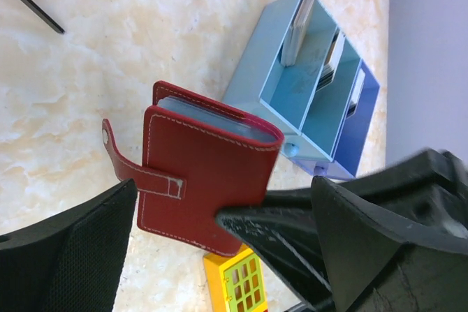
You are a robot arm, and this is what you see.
Q1. Along the line the hand is pointing, how far ahead of the fingertips does the wallet located at [211, 146] lie? Round it.
A1. about 0.02 m

Q2. Within 0.02 m, is the end effector aimed at the wallet located at [211, 146]? (yes/no)
A2. yes

